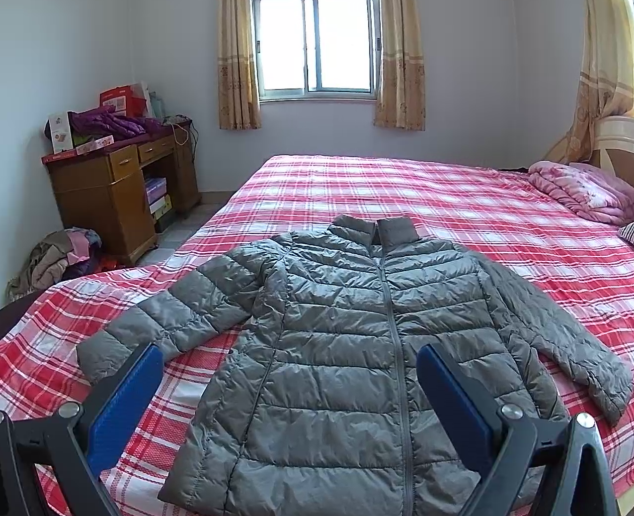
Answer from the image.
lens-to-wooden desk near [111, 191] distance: 137 centimetres
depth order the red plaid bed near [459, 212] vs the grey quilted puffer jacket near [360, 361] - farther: the red plaid bed
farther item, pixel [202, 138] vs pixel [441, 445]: pixel [202, 138]
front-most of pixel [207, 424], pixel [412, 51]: pixel [207, 424]
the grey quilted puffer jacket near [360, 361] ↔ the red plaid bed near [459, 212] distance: 70 centimetres
